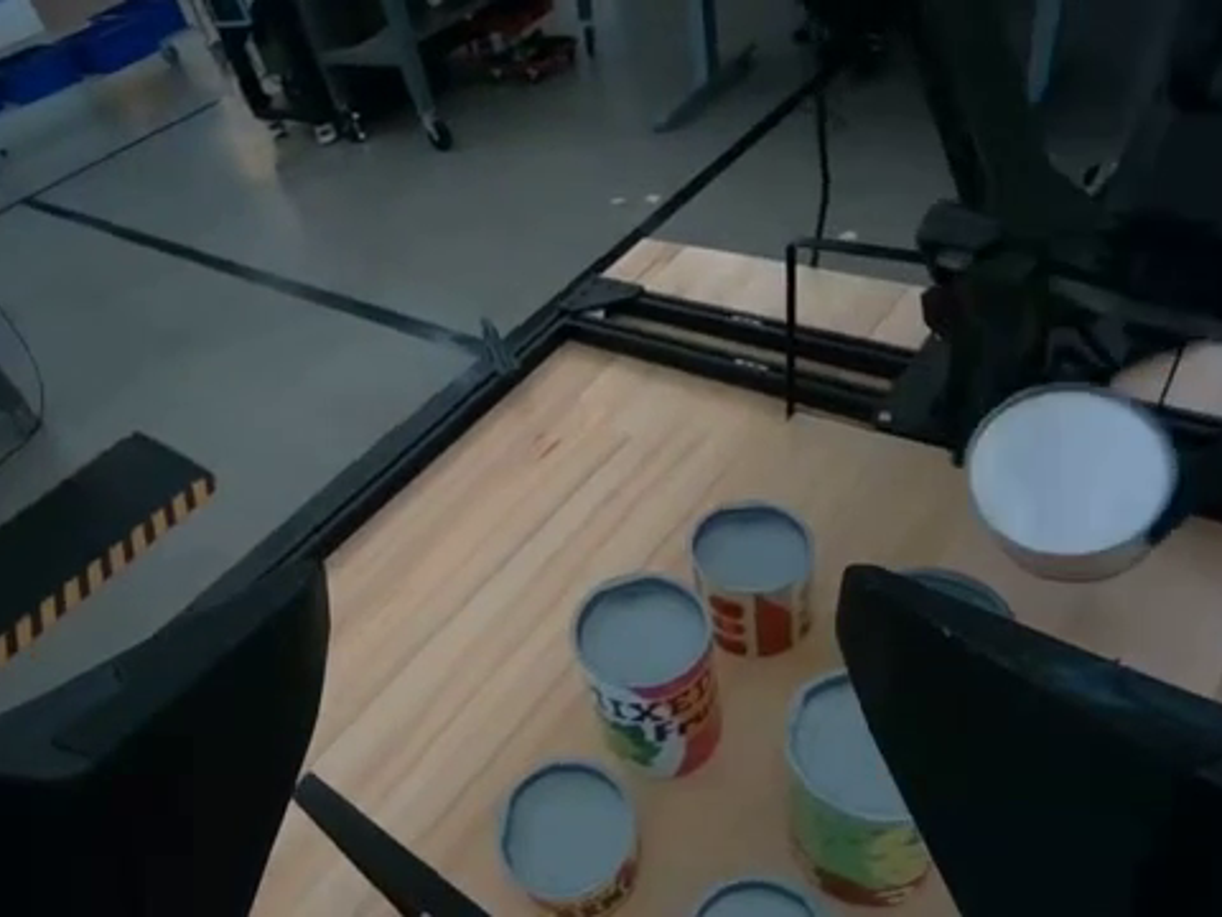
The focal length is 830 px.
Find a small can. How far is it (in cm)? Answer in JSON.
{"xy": [566, 831], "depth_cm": 37.3}
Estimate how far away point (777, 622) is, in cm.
43.2
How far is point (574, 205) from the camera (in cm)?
303.9
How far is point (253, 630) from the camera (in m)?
0.082
